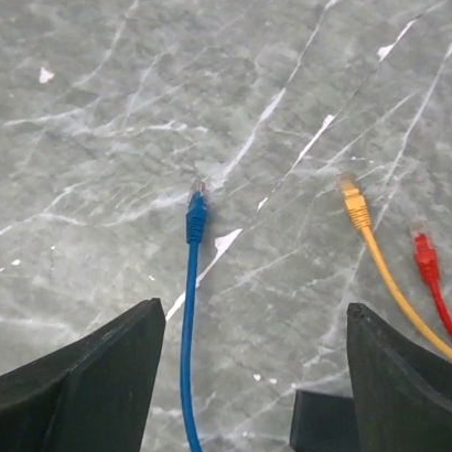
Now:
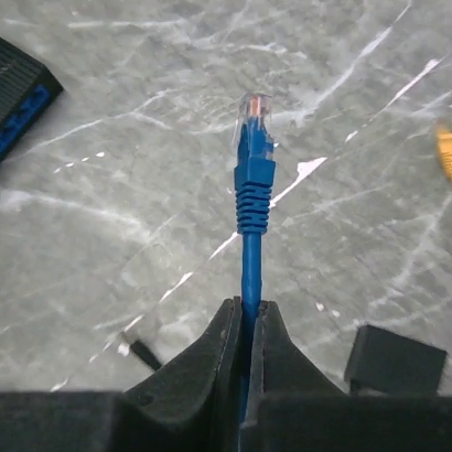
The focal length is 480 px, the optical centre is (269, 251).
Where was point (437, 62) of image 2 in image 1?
[333, 116]
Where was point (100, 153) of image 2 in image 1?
[16, 261]
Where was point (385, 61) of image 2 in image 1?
[284, 123]
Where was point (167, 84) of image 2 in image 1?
[72, 178]
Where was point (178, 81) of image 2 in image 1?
[83, 173]
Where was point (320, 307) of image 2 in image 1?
[257, 377]
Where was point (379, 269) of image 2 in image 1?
[308, 330]
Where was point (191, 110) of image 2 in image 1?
[101, 202]
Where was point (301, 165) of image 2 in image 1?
[218, 241]
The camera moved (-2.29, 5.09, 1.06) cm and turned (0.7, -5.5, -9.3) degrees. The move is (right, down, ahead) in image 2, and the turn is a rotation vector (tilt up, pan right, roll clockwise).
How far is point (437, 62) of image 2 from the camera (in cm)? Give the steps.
Match in image 1: (333, 116)
Lens distortion: small
With the camera's turn undone = (333, 116) rotated by (-0.7, 5.5, 9.3) degrees = (401, 136)
Parallax in y = 136 - 62 = 74 px
Pixels from centre = 136 - 251 = -115 px
Depth = (focal length * move down - pixels from centre * move ahead) / parallax = (480 * 5.09 - (-115) * 1.06) / 74 = (2443.2 - (-121.9)) / 74 = 2565.1 / 74 = 34.7 cm
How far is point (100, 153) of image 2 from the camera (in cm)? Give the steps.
Match in image 1: (16, 261)
Lens distortion: small
With the camera's turn undone = (16, 261) rotated by (-0.7, 5.5, 9.3) degrees = (73, 231)
Parallax in y = 231 - 153 = 78 px
Pixels from centre = 231 - 251 = -20 px
Depth = (focal length * move down - pixels from centre * move ahead) / parallax = (480 * 5.09 - (-20) * 1.06) / 78 = (2443.2 - (-21.2)) / 78 = 2464.4 / 78 = 31.6 cm
